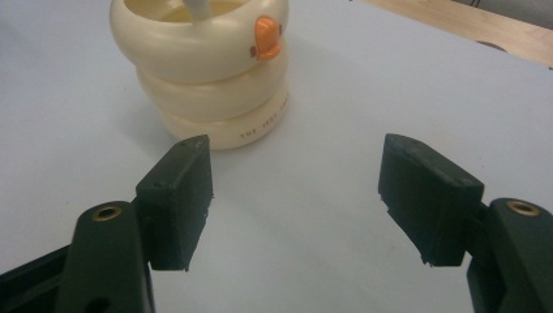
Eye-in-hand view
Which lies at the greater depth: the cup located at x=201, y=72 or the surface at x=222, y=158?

surface at x=222, y=158

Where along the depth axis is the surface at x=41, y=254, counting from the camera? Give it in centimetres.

17.7

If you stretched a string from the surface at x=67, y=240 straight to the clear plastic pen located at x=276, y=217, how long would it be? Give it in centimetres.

Not in the image

